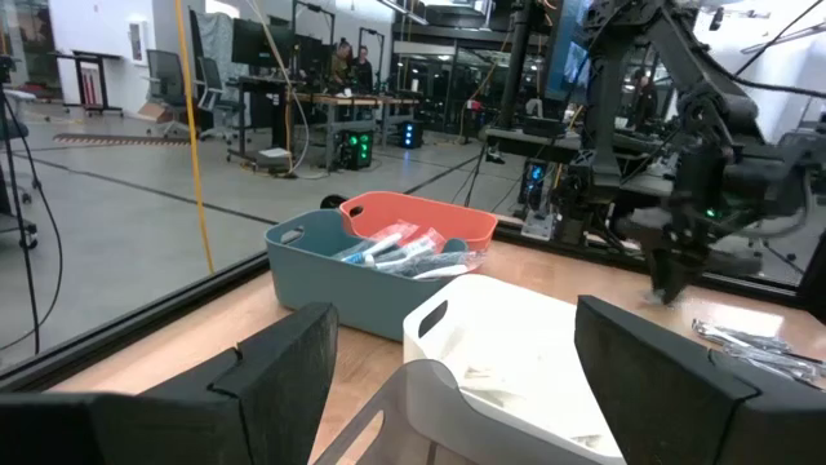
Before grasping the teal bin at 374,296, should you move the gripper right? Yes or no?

no

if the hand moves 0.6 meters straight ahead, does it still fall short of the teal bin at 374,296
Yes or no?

no

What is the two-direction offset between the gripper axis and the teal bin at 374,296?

left: 0.050 meters, down: 0.130 meters

